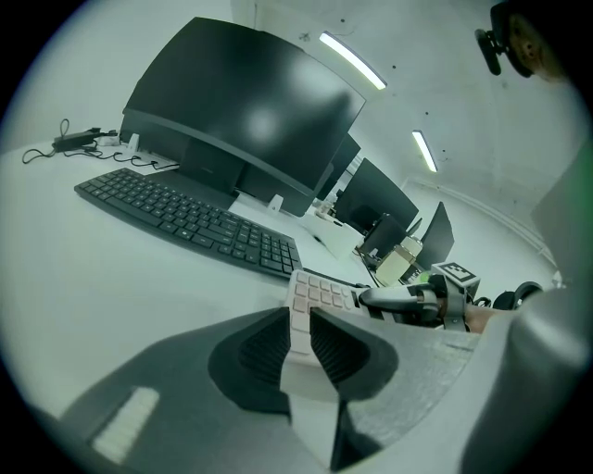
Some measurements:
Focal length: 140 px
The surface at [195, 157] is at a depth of 11.2 inches.
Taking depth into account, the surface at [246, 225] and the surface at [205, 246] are 4.0 inches apart.
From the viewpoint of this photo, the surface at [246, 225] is 9.9 inches away.
